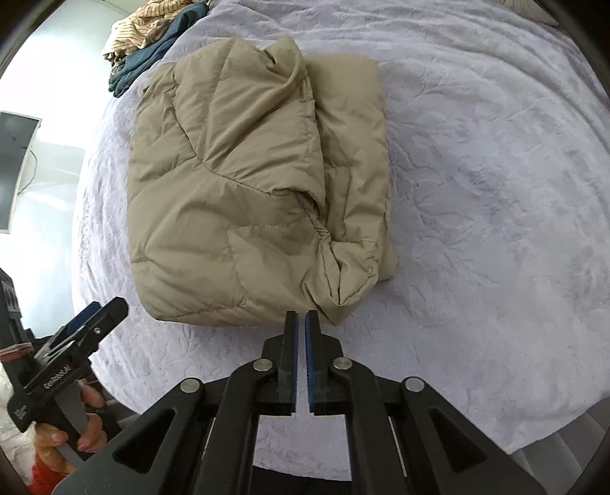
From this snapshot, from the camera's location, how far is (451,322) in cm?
15.5

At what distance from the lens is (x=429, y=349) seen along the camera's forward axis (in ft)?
0.517

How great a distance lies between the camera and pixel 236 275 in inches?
6.45

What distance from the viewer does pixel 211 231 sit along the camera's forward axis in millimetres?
169

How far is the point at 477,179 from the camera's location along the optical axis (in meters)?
0.162

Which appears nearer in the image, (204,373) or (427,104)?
(427,104)

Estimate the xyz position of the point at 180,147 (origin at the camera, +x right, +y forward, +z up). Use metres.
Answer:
(-0.108, 0.177, 0.103)

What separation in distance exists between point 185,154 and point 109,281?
429 millimetres

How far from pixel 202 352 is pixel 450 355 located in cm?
29.5

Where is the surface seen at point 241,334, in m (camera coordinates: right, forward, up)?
(-0.069, 0.267, -0.088)

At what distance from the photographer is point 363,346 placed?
0.178m

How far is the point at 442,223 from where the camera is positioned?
170 mm

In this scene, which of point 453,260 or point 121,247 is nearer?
point 453,260

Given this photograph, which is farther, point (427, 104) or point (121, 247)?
point (121, 247)

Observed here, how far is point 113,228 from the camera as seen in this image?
0.404 metres

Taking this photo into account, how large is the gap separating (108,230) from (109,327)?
16.87 inches

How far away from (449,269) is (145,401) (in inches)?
22.43

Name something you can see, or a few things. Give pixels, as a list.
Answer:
- monitor (15, 163)
